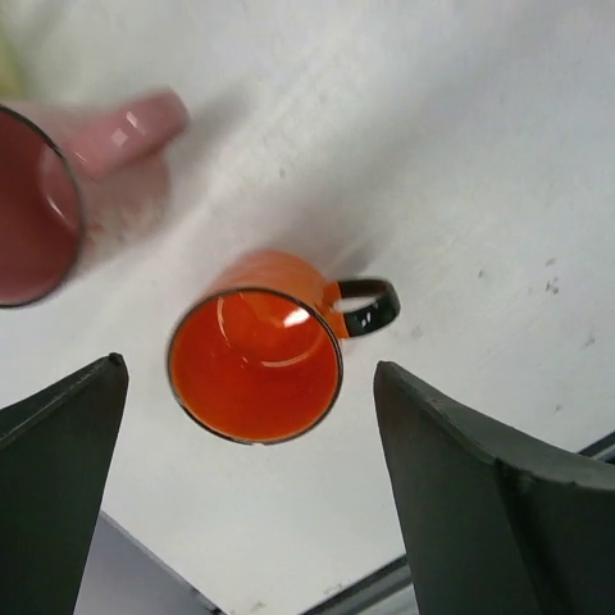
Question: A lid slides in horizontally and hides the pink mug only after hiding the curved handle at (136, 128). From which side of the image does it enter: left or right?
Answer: Right

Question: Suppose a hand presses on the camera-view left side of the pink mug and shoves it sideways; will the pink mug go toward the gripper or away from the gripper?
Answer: Toward the gripper

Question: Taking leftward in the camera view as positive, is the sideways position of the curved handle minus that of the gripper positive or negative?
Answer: Positive

